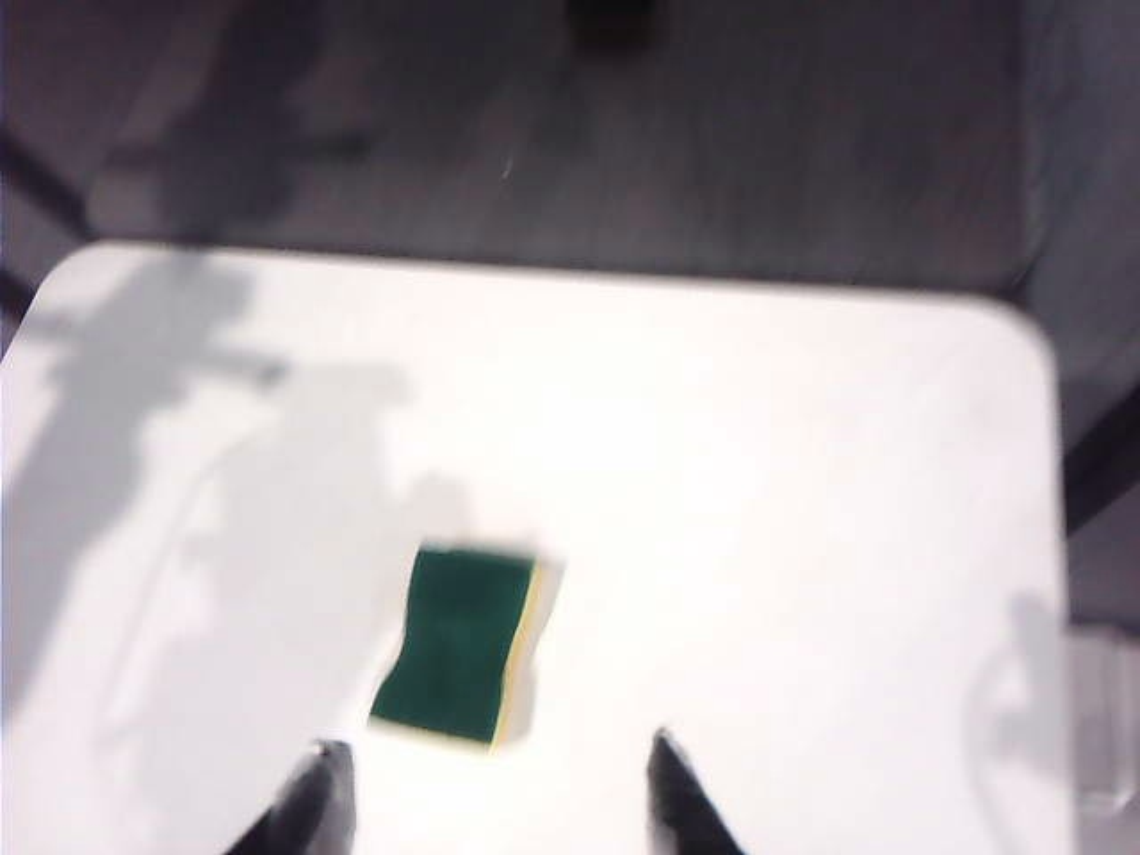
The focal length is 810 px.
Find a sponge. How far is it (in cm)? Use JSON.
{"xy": [460, 645], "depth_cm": 44.2}
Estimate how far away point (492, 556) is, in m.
0.46
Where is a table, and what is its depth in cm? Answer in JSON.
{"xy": [802, 535], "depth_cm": 45.7}
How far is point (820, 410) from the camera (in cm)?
48.6
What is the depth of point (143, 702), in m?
0.49
